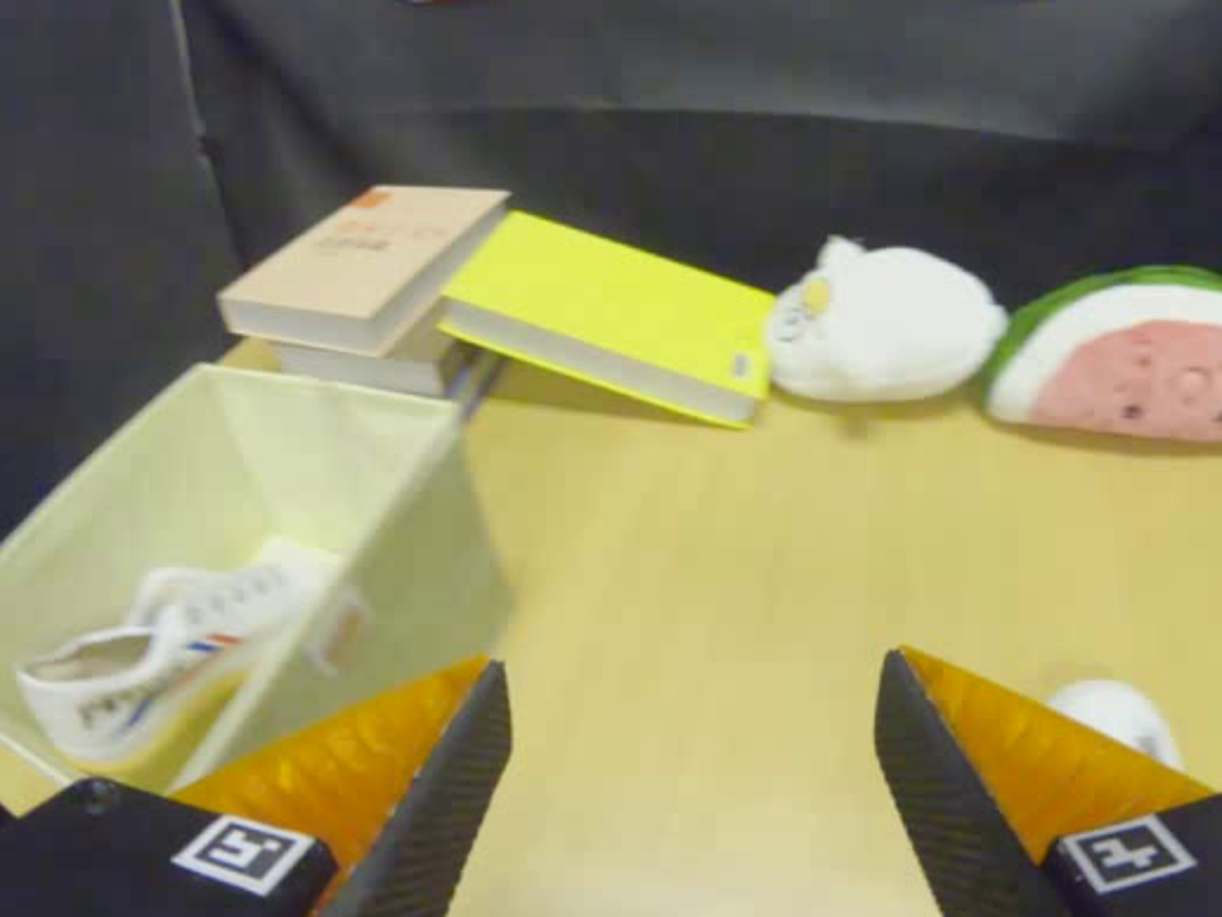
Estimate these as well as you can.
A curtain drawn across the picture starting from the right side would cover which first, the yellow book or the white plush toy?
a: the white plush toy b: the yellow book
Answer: a
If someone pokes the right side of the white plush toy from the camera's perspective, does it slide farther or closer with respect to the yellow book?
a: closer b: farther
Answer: a
